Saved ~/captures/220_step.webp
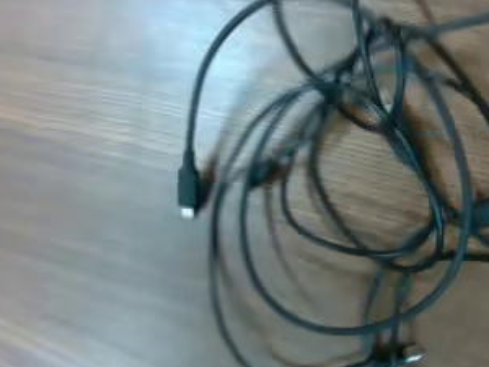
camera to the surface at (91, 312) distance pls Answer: approx. 36.4 cm
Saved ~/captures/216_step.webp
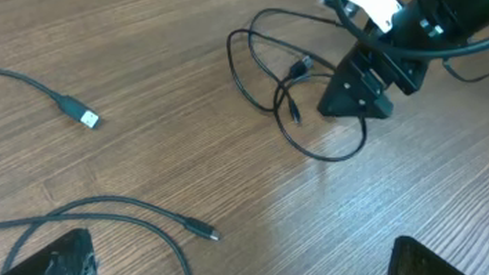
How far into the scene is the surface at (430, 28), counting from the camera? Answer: approx. 38.5 cm
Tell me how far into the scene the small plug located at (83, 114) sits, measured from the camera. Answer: approx. 39.3 cm
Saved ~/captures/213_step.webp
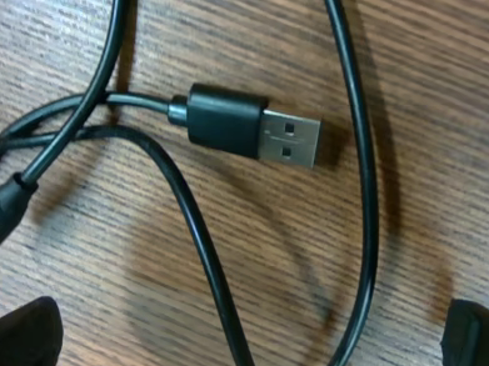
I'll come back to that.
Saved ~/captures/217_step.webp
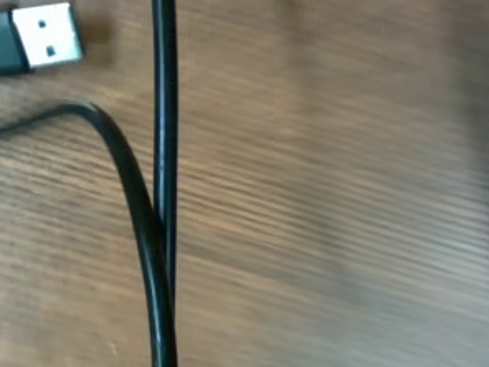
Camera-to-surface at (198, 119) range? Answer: approx. 12.2 cm
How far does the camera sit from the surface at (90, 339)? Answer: approx. 13.3 cm
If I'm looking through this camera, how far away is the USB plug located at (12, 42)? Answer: approx. 10.7 cm
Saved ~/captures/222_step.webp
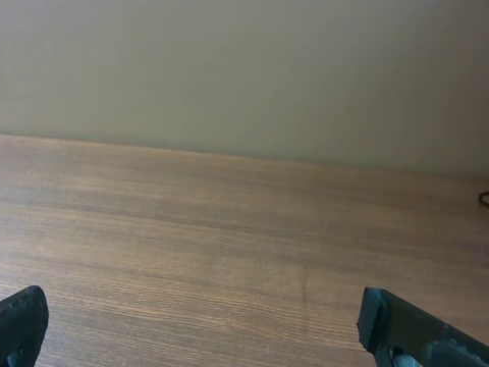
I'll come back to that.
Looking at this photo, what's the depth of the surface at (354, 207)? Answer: approx. 51.2 cm
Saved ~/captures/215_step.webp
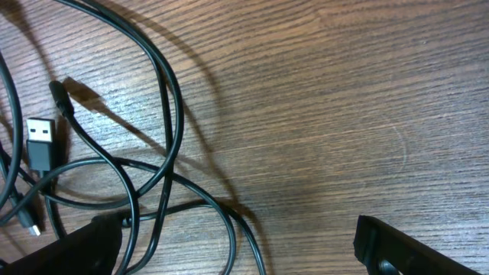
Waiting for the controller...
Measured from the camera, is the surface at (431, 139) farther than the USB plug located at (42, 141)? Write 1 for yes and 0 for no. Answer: 0
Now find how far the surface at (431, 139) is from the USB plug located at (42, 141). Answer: approx. 19.6 cm
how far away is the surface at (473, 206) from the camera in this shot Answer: approx. 10.8 cm
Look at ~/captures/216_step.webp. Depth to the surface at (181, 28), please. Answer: approx. 48.2 cm
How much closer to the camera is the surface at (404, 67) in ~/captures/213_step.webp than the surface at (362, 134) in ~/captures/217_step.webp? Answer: 3.8 cm
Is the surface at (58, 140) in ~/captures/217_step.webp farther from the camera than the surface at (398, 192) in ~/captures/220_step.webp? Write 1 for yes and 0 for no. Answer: 0
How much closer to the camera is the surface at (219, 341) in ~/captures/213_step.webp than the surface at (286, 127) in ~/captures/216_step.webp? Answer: 35.5 cm
